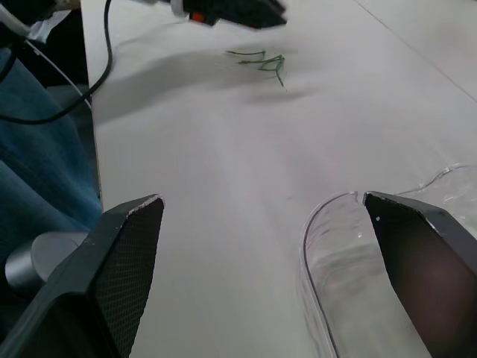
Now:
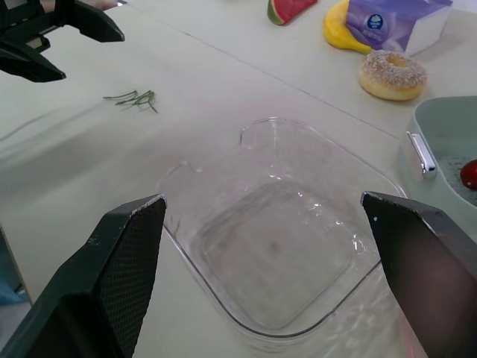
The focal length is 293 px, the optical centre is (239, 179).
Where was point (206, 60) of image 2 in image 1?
[355, 29]
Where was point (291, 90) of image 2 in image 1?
[465, 100]
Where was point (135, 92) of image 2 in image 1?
[263, 52]
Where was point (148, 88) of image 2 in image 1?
[282, 53]
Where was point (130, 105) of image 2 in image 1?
[254, 69]
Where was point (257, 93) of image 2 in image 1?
[414, 92]
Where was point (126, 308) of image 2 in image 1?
on the gripper
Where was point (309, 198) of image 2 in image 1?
hidden
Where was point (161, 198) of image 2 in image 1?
on the gripper
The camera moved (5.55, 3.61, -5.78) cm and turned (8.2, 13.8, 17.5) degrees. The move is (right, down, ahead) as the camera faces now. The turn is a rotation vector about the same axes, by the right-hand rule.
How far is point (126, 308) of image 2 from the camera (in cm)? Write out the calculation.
Match in image 1: it moves with the camera, so can't triangulate
Depth ≈ 6.6 cm
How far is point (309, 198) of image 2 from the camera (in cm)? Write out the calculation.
Match in image 1: hidden, so can't triangulate
Depth ≈ 29.5 cm
